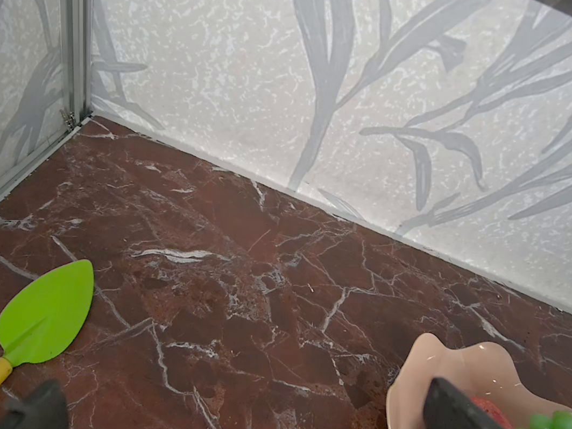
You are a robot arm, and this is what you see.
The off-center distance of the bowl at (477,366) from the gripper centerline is 27 cm right.
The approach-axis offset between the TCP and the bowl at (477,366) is 22 cm.
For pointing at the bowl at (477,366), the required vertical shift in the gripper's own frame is down.
